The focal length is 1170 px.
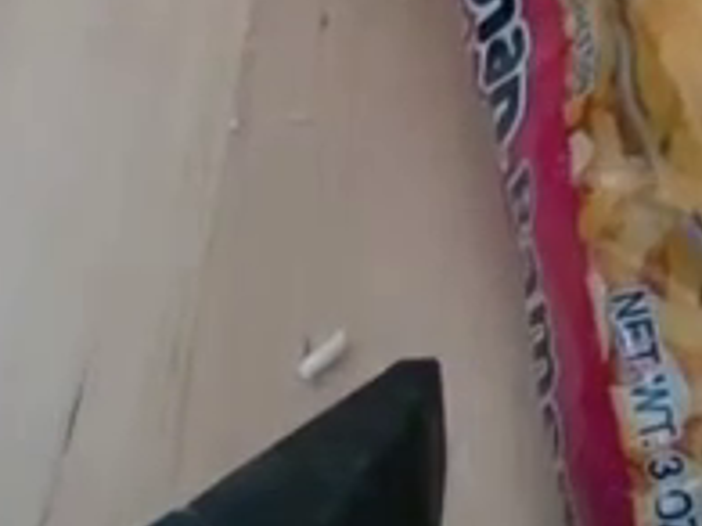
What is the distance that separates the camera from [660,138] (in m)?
0.10

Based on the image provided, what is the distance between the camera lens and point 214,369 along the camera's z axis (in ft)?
0.43

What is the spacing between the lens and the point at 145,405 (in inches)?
5.07

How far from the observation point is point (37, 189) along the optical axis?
0.14m

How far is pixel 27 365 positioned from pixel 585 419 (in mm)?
61

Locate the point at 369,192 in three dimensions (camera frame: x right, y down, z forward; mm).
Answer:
(3, -8, 139)

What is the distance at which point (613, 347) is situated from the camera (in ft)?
0.33

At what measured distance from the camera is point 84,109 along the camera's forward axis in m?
0.15

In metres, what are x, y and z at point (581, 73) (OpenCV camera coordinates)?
(0.022, -0.018, 0.109)

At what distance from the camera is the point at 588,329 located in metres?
0.10

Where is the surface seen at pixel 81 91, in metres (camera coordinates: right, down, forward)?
(-0.031, -0.020, 0.148)

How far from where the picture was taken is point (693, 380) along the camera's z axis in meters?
0.10

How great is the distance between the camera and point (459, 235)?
5.34 inches
